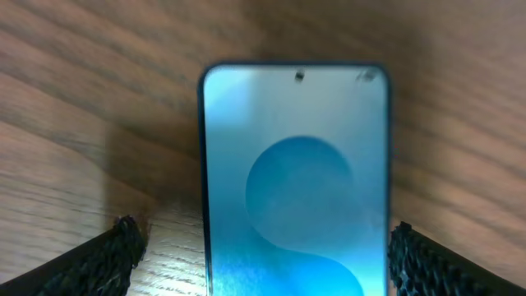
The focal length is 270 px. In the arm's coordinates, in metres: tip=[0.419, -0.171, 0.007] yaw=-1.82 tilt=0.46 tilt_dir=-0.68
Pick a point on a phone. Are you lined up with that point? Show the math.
Phone: pixel (294, 115)
Going straight down, the gripper lands at: (259, 237)
Error right in the image ≈ 0.013 m
Error up in the image ≈ 0.047 m
Image right, in the arm's axes = (cos(yaw), sin(yaw)) = (cos(-1.82), sin(-1.82)) = (-0.247, -0.969)
Image up, in the arm's axes = (-sin(yaw), cos(yaw)) = (0.969, -0.247)
Move = error right × image right + error up × image up = 0.013 × (-0.247, -0.969) + 0.047 × (0.969, -0.247) = (0.042, -0.024) m
New position = tip + move = (0.419, -0.171) + (0.042, -0.024) = (0.461, -0.195) m
Length of the move = √(0.042² + (-0.024)²) = 0.048 m
Lined up (within 0.02 m)? 0.048 ≥ 0.02, so no
